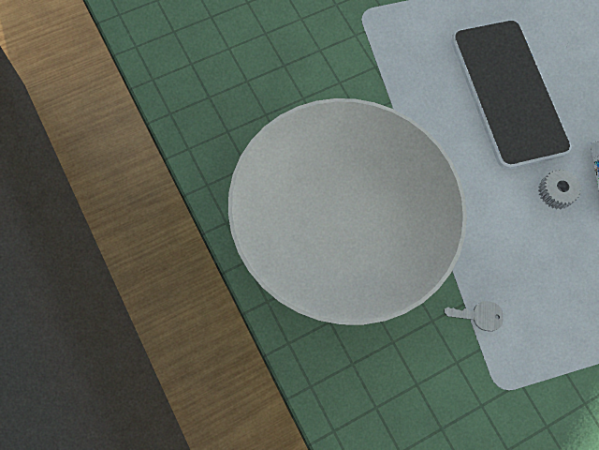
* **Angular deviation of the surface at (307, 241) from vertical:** 90°
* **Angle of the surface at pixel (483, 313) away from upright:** 90°
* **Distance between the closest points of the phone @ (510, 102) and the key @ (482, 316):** 12.2 cm
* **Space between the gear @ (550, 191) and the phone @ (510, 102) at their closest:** 1.3 cm
